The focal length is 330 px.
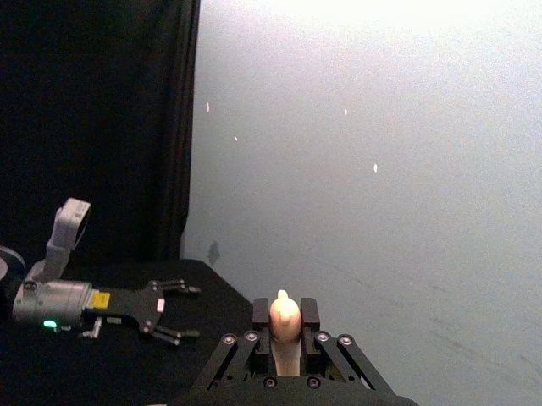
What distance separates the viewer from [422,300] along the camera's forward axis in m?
0.45

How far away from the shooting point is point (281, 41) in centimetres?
69.8

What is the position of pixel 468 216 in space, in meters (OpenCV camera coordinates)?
(0.243, 0.016, 0.403)

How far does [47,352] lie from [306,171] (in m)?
0.53

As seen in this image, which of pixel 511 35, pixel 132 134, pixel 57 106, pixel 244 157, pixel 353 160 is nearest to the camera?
pixel 511 35

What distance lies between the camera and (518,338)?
0.36 metres

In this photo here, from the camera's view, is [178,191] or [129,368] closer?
[129,368]

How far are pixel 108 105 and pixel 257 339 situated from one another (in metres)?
0.99

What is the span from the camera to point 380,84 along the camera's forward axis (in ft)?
1.65

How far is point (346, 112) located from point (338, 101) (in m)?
0.03

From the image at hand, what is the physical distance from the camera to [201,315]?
0.69 meters

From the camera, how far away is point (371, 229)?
0.52 metres

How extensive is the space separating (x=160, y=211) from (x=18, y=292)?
668 mm

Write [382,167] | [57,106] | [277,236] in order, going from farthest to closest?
1. [57,106]
2. [277,236]
3. [382,167]

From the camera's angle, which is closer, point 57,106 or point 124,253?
point 57,106

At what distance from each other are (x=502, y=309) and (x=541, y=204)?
12.5cm

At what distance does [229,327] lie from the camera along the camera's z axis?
663 millimetres

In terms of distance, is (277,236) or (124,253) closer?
(277,236)

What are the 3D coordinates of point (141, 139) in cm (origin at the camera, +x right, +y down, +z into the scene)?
(-38.8, -19.6, 101.3)

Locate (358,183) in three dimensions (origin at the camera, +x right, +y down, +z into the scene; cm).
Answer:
(14.4, -3.2, 53.8)

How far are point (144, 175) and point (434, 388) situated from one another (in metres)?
0.92

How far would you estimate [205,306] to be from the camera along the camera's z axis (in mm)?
736

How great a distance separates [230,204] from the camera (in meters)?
0.87
